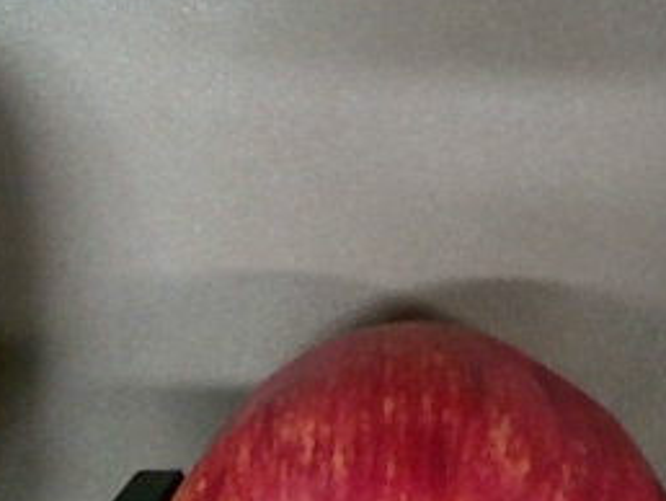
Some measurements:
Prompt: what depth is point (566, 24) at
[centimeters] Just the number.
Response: 15.5

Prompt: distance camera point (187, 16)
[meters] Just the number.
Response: 0.164

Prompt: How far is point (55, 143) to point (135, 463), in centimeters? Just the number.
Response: 5.9

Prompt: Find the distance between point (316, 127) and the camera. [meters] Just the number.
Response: 0.166

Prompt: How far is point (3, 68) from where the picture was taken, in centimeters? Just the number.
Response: 17.1

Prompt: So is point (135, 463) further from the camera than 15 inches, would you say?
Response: No.

